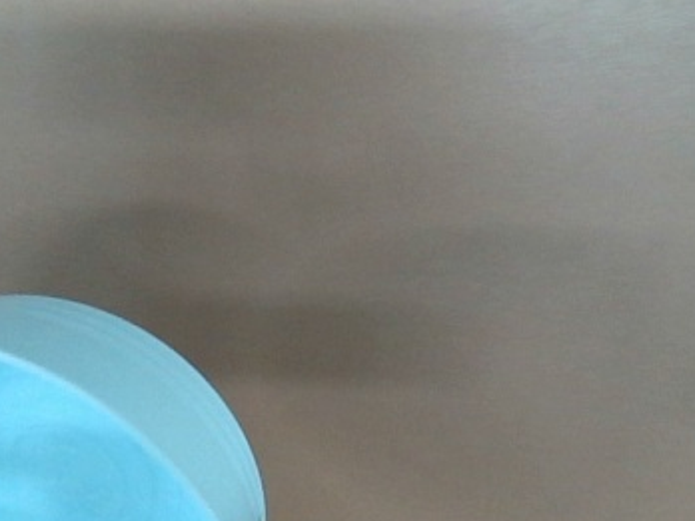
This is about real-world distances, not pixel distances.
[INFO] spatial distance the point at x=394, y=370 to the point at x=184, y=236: 92 millimeters
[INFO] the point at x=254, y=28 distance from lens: 258 millimeters
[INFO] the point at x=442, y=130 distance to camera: 262 millimeters
